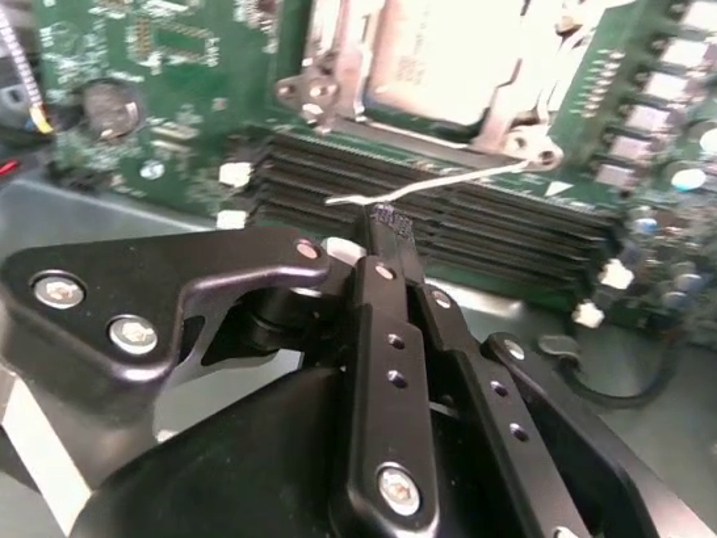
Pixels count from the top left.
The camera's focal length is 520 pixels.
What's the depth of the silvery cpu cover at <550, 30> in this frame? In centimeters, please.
15.6
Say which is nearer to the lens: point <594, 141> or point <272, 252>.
point <272, 252>
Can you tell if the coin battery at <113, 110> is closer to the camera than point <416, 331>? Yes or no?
no
